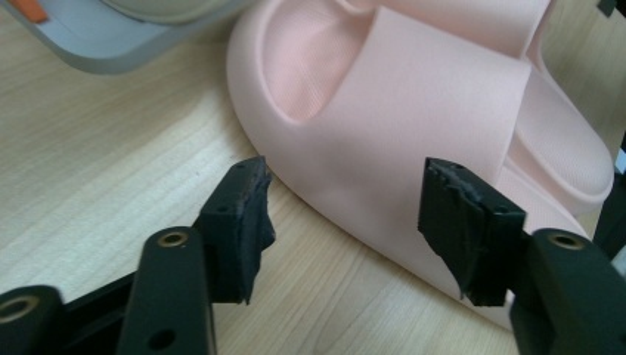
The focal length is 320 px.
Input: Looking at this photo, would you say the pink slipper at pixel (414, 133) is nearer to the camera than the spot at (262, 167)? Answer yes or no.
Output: no
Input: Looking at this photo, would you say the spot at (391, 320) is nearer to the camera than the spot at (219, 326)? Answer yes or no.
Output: no
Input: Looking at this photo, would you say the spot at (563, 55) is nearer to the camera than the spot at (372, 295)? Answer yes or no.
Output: no
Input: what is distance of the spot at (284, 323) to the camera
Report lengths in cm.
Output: Looks like 15cm.
